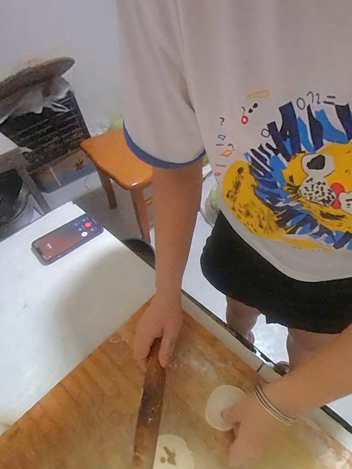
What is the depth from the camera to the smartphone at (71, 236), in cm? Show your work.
Edge pixels: (35, 257), (96, 221)
Physical size across the view ~ 16.0 cm
Size in pixels = sqrt((96 - 35)**2 + (257 - 221)**2) = 71 px
Focal length ~ 260 px
Distance = focal length * physical size / size in pixels = 260 * 16.0 / 71 = 58.6 cm
